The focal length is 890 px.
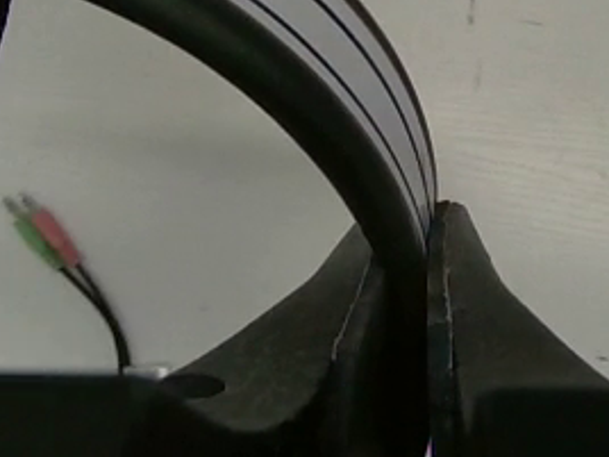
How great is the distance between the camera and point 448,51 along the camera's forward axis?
0.450 m

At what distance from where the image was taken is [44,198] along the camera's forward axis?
1.616ft

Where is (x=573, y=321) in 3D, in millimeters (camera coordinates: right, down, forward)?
(134, 47, 437)

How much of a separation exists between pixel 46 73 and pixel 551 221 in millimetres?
276

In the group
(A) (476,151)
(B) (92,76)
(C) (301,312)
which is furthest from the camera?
(B) (92,76)

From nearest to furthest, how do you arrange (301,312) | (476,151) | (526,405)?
(526,405)
(301,312)
(476,151)

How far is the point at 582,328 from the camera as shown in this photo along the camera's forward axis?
0.436m

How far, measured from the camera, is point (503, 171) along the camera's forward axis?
444mm

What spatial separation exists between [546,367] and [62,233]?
433 millimetres

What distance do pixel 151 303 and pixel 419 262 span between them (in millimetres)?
381

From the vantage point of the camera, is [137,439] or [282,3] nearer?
[137,439]

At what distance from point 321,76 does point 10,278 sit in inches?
16.66

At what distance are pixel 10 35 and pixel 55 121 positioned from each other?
0.054 meters

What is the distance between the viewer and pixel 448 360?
0.084 metres

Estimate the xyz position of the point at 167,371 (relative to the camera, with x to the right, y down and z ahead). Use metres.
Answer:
(-0.067, 0.071, 0.479)

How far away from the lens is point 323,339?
9.1cm

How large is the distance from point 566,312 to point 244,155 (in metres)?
0.183

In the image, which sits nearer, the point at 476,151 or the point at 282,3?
the point at 282,3

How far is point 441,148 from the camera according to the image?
45.0cm

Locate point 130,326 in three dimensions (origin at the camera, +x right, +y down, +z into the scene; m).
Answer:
(-0.086, 0.048, 0.483)

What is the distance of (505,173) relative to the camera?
0.444 metres

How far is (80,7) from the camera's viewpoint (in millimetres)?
490

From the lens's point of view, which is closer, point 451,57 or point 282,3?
point 282,3
